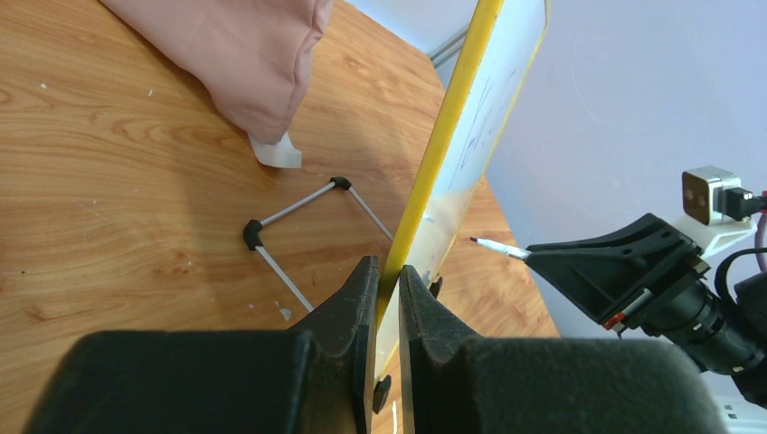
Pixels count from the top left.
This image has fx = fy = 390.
the whiteboard at x=478, y=70 is the destination; in depth from the camera, the marker at x=509, y=250 goes closer
As seen in the photo, from the whiteboard at x=478, y=70 the gripper is off to the left.
In this shot, the vertical image direction of the marker at x=509, y=250 with respect to the whiteboard at x=478, y=70 is down.
Side of the marker at x=509, y=250 the gripper is on (as seen in the image): left
